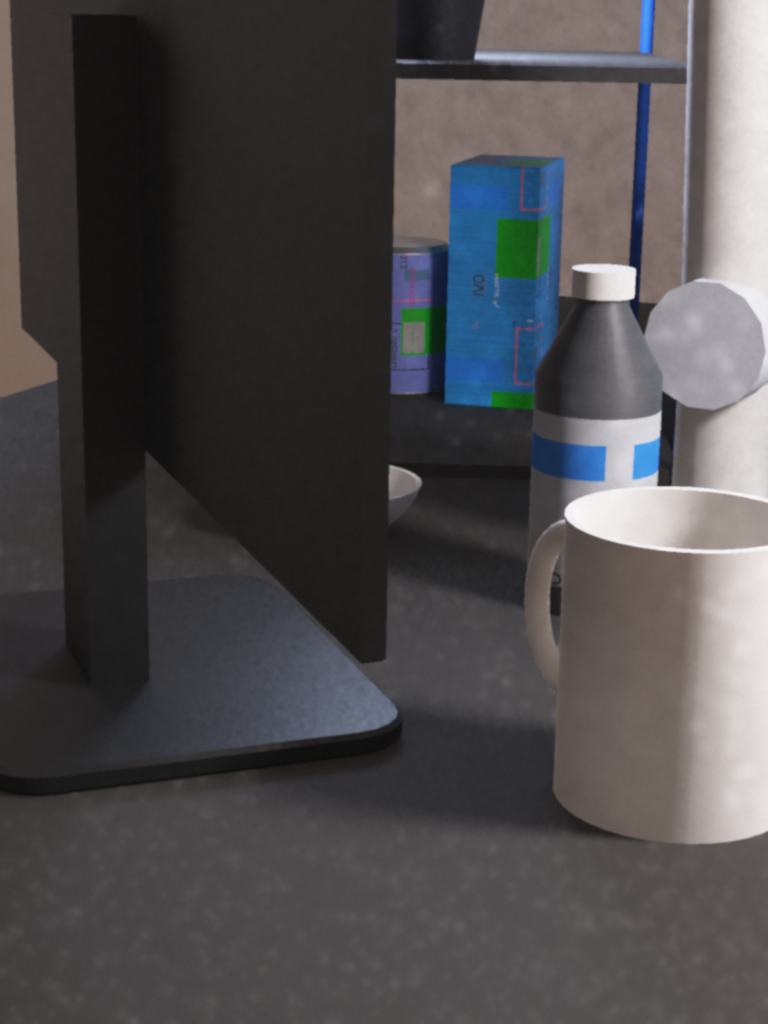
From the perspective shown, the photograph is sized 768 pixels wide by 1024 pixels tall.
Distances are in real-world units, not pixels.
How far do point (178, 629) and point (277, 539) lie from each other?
0.266 metres

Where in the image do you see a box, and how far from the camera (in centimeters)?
(502, 277), 128.8 centimeters

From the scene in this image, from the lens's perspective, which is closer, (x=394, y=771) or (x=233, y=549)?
(x=394, y=771)

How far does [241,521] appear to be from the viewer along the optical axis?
0.619 meters

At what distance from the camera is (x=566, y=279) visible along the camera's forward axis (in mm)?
4620

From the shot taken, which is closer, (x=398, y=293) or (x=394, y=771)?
(x=394, y=771)

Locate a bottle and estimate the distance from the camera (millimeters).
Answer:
[593,405], 860 millimeters

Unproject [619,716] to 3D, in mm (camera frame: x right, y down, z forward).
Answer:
(83, 72, 648)

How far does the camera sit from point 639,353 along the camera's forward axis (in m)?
0.867

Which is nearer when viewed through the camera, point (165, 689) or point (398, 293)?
point (165, 689)

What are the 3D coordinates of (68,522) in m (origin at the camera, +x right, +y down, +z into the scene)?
(-0.134, 0.004, 0.782)

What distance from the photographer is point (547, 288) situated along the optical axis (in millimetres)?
1331

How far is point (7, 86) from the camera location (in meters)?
3.921

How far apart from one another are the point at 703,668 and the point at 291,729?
0.571 ft

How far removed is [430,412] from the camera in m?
1.296

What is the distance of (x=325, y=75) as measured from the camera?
0.501 meters

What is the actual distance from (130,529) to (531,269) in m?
0.596

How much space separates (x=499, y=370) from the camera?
1306 millimetres

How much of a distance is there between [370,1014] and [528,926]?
0.075m
